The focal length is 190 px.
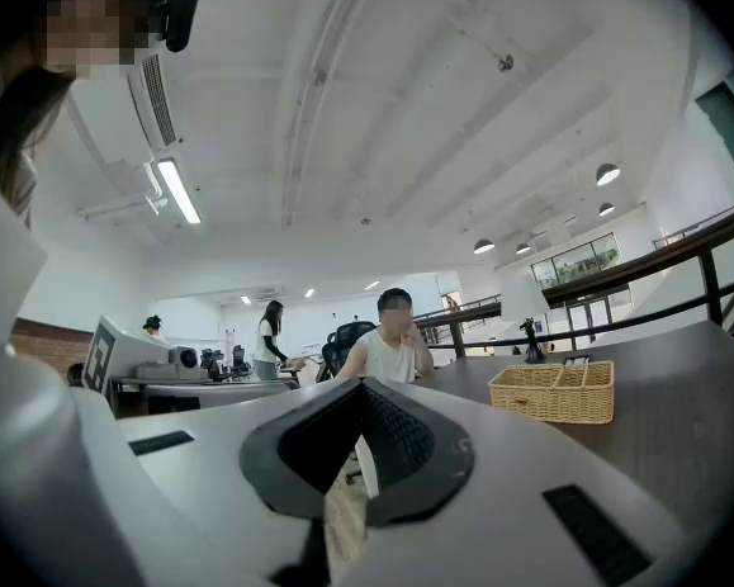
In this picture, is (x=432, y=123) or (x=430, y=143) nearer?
(x=432, y=123)

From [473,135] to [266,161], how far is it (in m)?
3.197

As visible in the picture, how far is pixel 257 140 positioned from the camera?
1.785 m

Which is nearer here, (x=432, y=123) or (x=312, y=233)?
(x=432, y=123)

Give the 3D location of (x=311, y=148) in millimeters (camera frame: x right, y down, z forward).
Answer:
(-782, -2038, 2254)

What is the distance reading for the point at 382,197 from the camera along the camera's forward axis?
12.124 feet

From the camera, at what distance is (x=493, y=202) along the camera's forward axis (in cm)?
409.1

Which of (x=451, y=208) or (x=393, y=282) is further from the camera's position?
(x=393, y=282)

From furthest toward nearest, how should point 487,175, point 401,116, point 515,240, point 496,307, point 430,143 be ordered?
1. point 515,240
2. point 487,175
3. point 430,143
4. point 401,116
5. point 496,307

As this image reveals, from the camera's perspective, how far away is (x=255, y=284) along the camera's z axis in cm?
338.9

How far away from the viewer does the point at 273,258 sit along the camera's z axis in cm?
351.1

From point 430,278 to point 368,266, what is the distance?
2.389 meters

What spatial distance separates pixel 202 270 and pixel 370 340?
3.794 metres

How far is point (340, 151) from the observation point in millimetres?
2434

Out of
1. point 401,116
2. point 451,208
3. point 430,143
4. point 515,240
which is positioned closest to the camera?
point 401,116

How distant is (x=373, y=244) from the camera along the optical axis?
13.836 ft

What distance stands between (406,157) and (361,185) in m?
0.940

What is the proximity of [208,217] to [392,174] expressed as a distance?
3.423m

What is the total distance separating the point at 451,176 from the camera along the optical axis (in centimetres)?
334.1

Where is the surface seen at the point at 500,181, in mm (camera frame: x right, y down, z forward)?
(2967, -2454, 3397)

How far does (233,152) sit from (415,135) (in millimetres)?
2595

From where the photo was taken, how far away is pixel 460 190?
376.5 cm

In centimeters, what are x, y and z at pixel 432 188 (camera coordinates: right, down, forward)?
(139.8, -221.2, 362.5)
